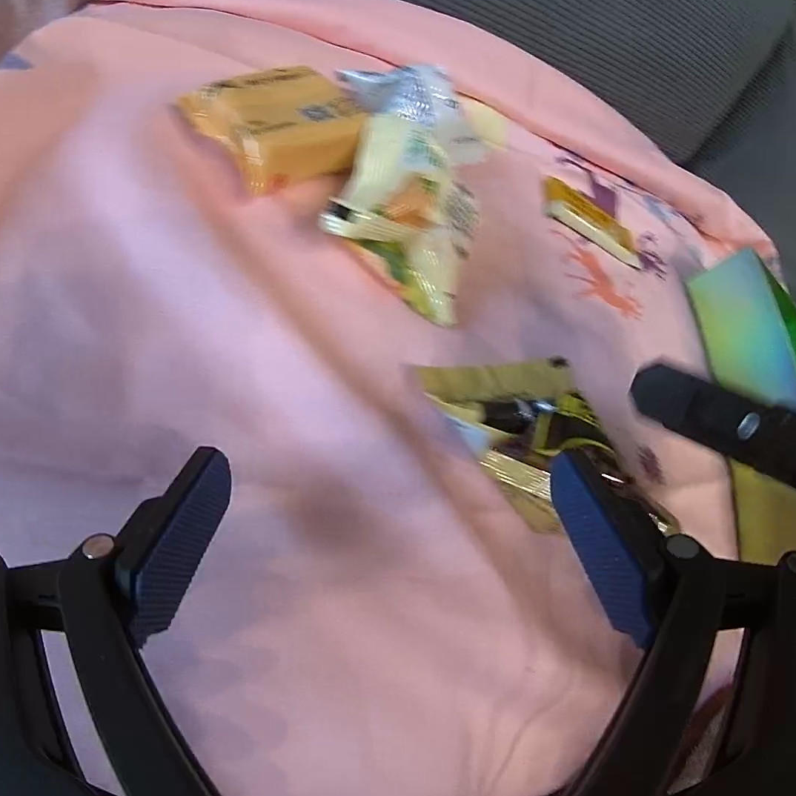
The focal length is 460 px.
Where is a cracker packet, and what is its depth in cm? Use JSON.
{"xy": [404, 213], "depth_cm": 16.9}
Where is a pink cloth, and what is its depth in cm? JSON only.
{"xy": [83, 306], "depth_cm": 13.1}
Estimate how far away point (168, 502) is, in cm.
8.3
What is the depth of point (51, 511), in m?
0.097
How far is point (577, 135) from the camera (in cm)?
34.4
